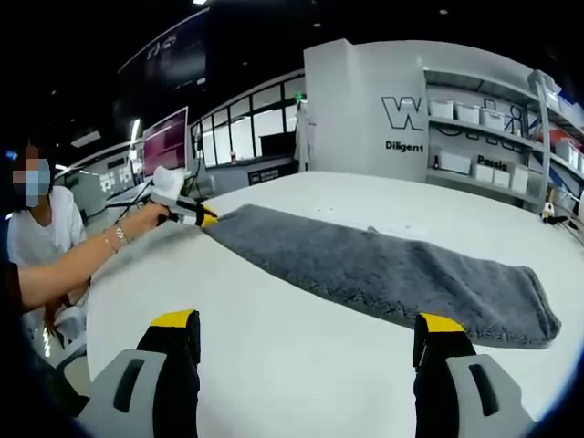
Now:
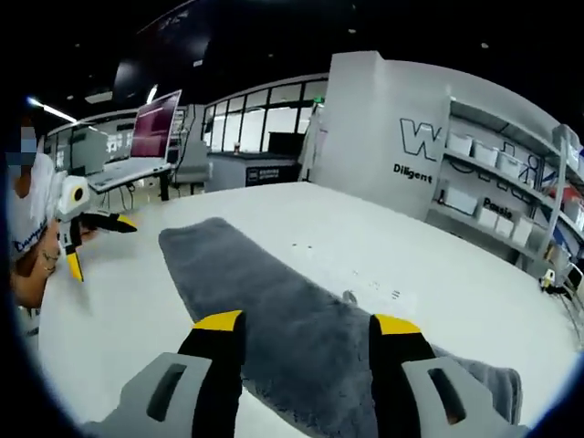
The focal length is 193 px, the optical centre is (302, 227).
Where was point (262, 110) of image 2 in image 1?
[247, 118]
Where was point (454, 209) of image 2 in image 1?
[451, 171]
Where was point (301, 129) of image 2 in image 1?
[290, 127]
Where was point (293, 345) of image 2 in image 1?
[343, 259]
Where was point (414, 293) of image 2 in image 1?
[422, 224]
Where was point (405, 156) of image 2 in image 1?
[394, 132]
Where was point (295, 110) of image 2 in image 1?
[279, 111]
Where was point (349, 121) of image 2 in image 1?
[334, 110]
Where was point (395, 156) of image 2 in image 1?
[384, 134]
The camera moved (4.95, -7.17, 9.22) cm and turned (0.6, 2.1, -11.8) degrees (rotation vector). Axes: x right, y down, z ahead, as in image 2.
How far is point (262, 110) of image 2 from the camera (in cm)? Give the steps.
Match in image 1: (247, 118)
Lens distortion: too large to triangulate
Depth ≈ 386.4 cm
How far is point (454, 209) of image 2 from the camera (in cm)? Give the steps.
Match in image 1: (451, 171)
Lens distortion: too large to triangulate
Depth ≈ 155.1 cm
